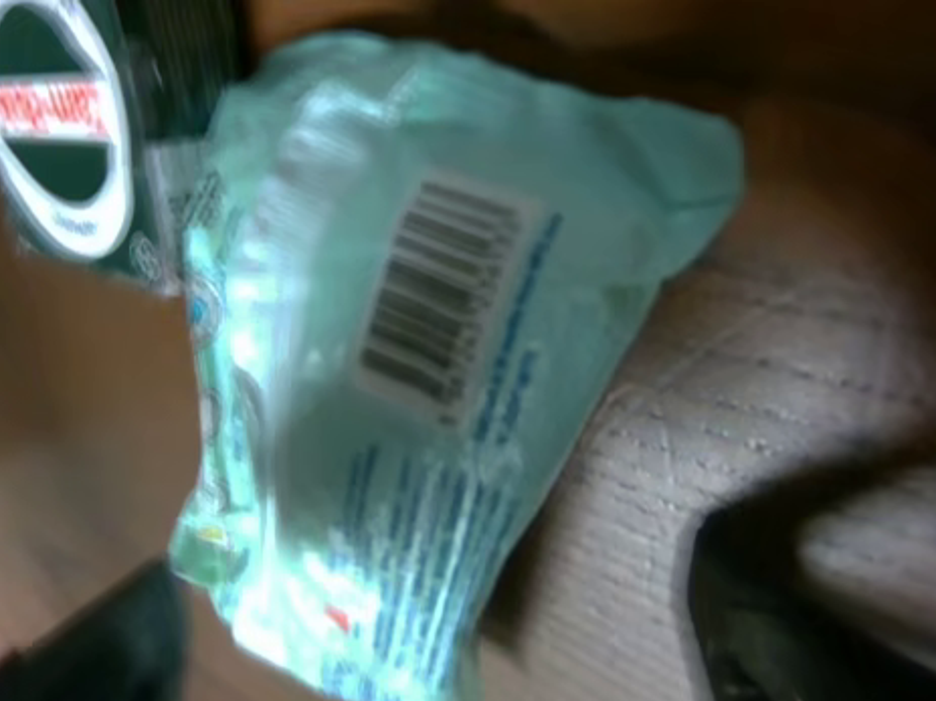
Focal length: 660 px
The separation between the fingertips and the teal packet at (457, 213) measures 0.056 metres.
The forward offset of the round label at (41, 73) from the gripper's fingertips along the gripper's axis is 0.050 metres.
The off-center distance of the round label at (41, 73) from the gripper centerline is 0.065 metres left.
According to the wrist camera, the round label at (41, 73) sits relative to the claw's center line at 0.070 metres up.
